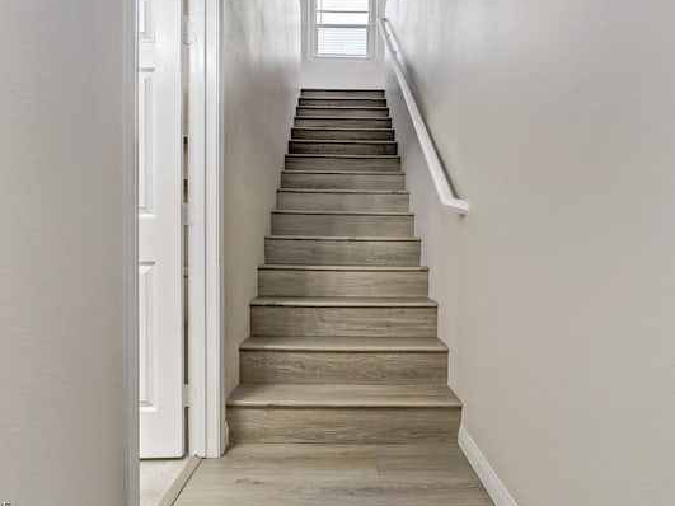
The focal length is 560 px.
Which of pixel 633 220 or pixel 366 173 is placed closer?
pixel 633 220

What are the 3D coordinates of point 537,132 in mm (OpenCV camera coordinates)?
(532, -320, 1493)

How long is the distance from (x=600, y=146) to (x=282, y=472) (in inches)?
59.2

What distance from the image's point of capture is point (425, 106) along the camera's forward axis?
3113 millimetres

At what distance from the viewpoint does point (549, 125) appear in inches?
55.5

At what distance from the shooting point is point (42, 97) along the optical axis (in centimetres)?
90

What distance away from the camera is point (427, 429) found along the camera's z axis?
7.35 feet

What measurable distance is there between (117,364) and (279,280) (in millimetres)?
1744

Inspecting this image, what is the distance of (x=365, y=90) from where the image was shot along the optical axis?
6.08 metres

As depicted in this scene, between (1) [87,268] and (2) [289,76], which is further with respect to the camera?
(2) [289,76]

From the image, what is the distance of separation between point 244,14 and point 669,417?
7.77 ft

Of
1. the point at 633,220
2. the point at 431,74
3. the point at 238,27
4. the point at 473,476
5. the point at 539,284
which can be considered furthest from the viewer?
the point at 431,74

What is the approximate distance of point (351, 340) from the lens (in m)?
2.62

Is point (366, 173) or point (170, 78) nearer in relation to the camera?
point (170, 78)

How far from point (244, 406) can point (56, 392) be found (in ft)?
4.30

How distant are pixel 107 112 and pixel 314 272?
6.15ft

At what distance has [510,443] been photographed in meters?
1.68

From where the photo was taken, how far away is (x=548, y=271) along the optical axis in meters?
1.41

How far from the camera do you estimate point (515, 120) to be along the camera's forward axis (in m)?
1.66

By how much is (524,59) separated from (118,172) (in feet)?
3.71

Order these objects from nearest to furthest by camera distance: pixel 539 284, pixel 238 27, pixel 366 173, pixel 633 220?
1. pixel 633 220
2. pixel 539 284
3. pixel 238 27
4. pixel 366 173

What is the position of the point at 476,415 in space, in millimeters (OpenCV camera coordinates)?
(504, 589, 2042)

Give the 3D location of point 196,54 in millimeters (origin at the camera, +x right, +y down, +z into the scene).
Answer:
(-511, -721, 2048)
